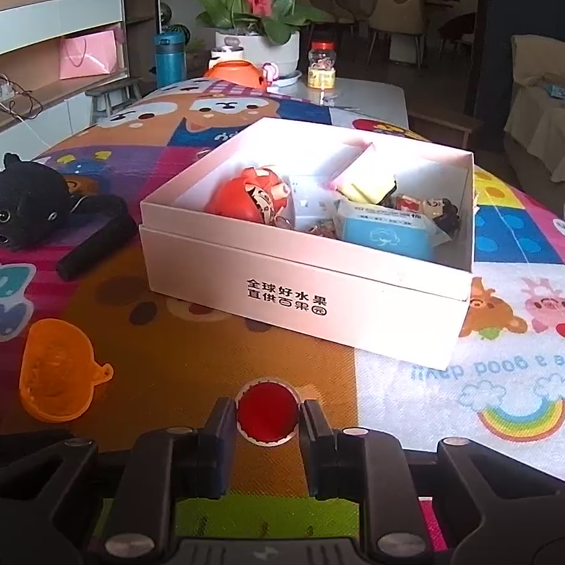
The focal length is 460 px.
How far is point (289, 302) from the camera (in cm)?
26.5
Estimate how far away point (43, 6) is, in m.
1.663
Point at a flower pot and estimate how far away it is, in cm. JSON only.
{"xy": [257, 43], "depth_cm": 113.7}
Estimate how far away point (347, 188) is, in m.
0.359
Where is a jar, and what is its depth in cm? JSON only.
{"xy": [320, 64], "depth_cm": 121.4}
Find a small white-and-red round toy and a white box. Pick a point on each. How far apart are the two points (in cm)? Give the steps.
Small white-and-red round toy: at (267, 409), depth ≈ 12.9 cm
White box: at (303, 290), depth ≈ 25.6 cm
Gap across the image ≈ 4.1 cm
Depth gap = 25.6 - 12.9 = 12.7 cm
Distance = √(gap across the image² + depth gap²) = √(4.1² + 12.7²) = 13.3 cm
